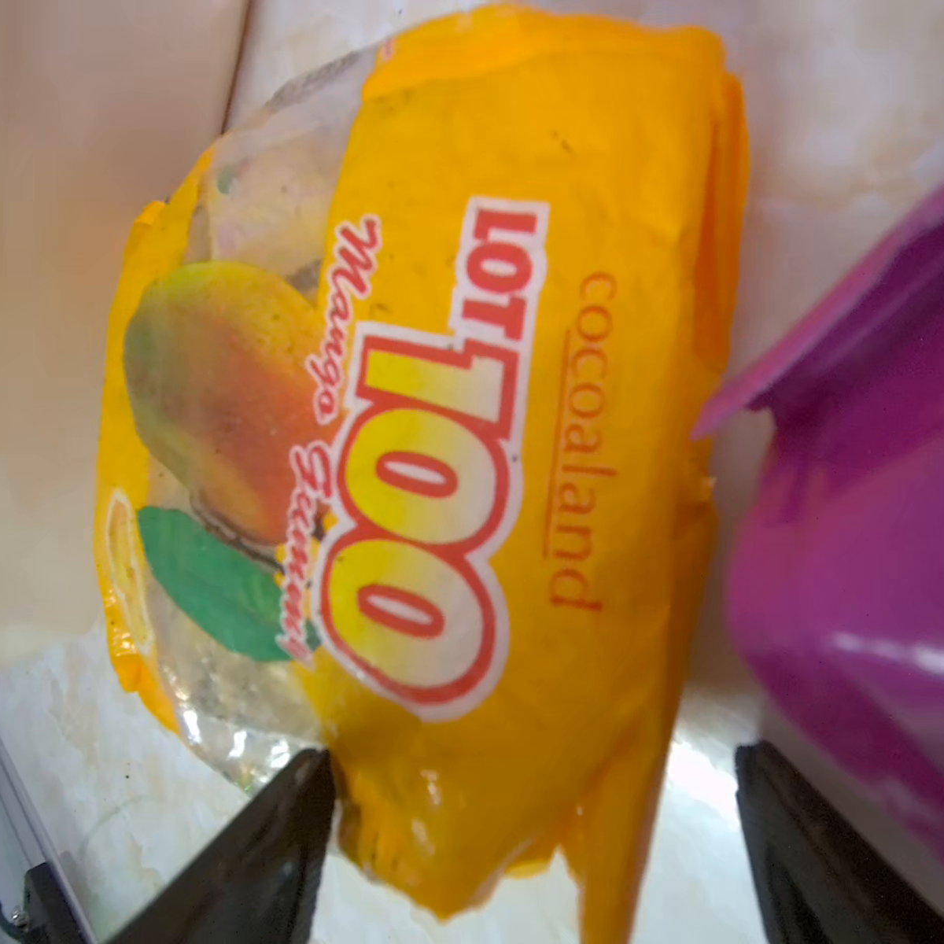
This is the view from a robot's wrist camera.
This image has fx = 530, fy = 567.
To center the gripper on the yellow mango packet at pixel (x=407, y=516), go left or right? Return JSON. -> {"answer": "left"}
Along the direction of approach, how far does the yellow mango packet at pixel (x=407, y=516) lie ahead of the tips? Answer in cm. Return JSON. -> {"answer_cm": 0.7}
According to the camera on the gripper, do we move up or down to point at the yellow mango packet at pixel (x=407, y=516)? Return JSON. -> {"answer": "up"}
